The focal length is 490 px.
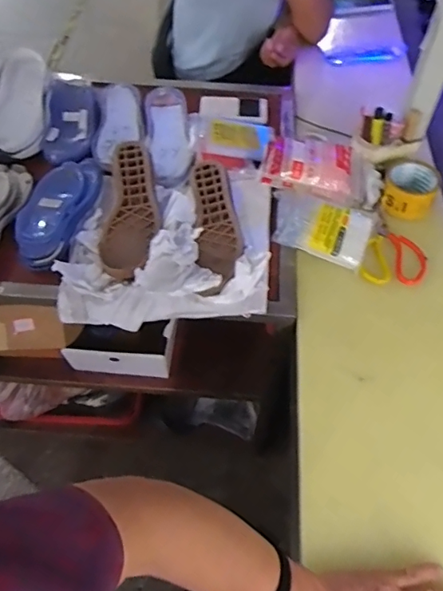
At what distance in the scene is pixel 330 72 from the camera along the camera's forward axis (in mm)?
1125

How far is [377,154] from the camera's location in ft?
2.892

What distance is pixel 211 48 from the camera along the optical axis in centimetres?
123.2

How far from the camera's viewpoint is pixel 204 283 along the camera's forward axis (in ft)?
2.273

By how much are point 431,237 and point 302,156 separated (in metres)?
0.255

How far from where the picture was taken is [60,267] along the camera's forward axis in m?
0.730

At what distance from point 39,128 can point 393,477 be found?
0.850 metres

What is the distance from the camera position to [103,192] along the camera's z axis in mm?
867

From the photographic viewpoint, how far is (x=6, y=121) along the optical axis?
922 mm

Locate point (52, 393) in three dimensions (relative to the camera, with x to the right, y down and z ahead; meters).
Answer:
(-0.398, 0.230, 1.163)

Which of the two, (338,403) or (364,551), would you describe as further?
(338,403)

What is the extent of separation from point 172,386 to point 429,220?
59.2 centimetres

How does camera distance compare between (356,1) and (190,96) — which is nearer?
(190,96)

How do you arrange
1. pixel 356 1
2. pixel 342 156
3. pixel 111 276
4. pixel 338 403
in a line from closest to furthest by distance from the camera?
1. pixel 338 403
2. pixel 111 276
3. pixel 342 156
4. pixel 356 1

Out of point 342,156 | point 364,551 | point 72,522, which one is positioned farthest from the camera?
point 342,156

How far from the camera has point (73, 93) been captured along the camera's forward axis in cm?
99.1

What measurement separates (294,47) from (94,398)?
960 mm

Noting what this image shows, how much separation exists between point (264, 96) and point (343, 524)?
0.834 meters

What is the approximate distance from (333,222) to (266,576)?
51.8cm

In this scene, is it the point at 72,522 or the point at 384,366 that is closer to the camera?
the point at 72,522

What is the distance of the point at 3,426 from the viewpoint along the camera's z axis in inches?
49.76

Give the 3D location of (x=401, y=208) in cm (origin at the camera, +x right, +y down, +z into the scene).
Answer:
(31.3, -15.1, 85.3)

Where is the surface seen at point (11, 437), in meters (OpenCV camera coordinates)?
(-0.553, 0.373, 1.304)
